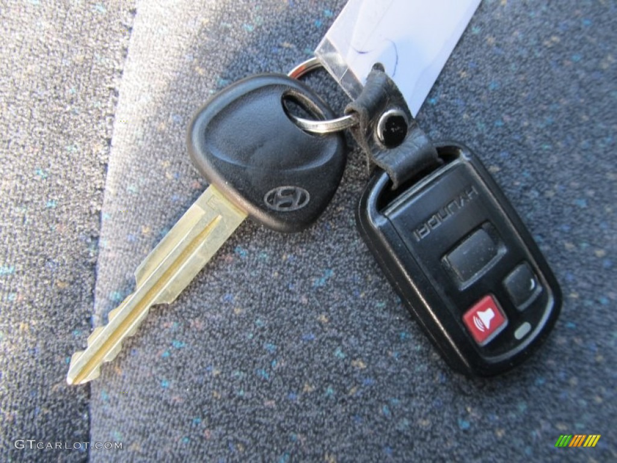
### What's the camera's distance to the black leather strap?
15.1 cm

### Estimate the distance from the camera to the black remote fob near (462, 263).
15.0 cm

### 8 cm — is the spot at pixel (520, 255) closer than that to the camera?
no

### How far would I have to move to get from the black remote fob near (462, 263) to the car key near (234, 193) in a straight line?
4.8 cm

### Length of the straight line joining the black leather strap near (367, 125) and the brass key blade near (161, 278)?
5.3 cm

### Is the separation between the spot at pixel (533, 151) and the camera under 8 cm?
no

